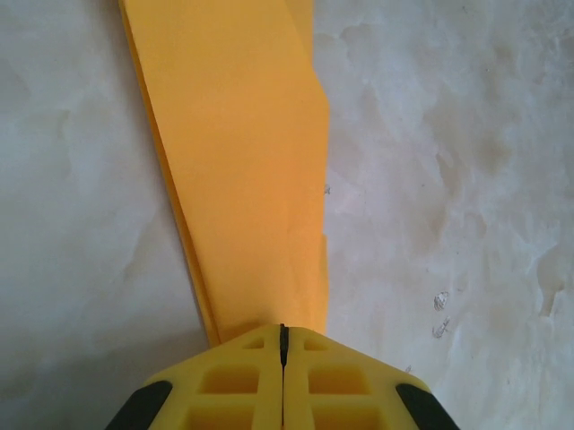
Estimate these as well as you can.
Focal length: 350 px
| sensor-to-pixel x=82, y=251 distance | 7.6 cm |
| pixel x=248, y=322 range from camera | 9.1 cm |
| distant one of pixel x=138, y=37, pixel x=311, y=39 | pixel x=311, y=39 |
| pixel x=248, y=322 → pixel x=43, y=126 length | 6.5 cm |
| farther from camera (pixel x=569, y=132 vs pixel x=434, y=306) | pixel x=569, y=132 |
